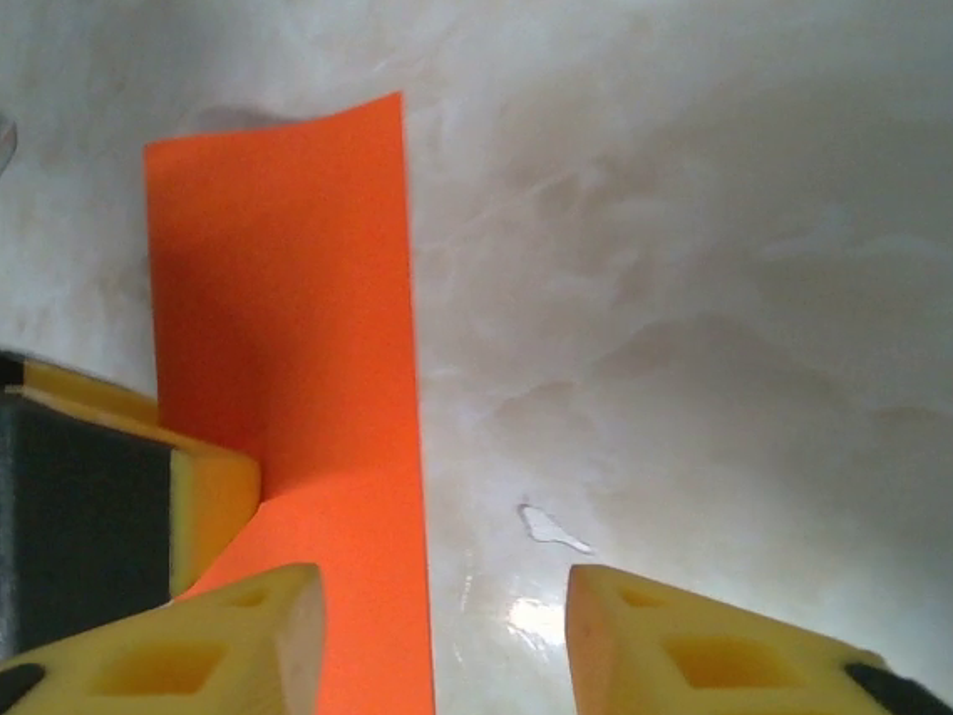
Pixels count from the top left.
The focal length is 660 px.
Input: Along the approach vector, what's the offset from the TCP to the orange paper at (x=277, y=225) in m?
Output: 0.112 m or so.
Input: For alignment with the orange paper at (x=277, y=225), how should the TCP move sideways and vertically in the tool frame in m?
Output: About 0.046 m left and 0.023 m up.
